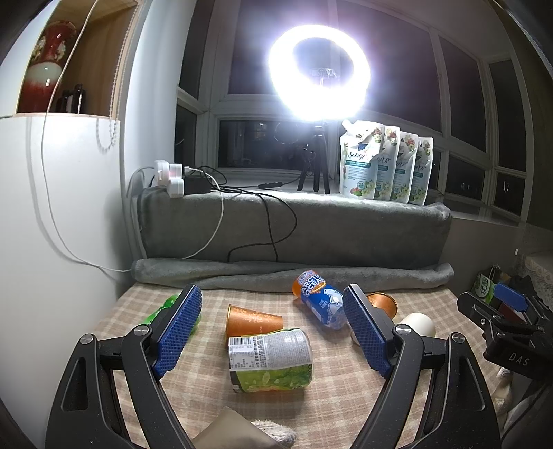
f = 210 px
- Tap the white cup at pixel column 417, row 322 on its left side, camera view. Does the white cup end up farther or closer, relative to the labelled bottle at pixel column 310, row 287?
- Farther.
- Is the white cup's center x pixel coordinate greater than the labelled bottle at pixel column 310, row 287's?
- Yes.
- Using a camera frame where z increases straight out from the lens, is the z value of the white cup larger than that of the labelled bottle at pixel column 310, row 287?
- No.
- A gripper starting at the camera moves straight at a fixed speed. Which of the white cup or the labelled bottle at pixel column 310, row 287 takes more time to reach?
- The labelled bottle.
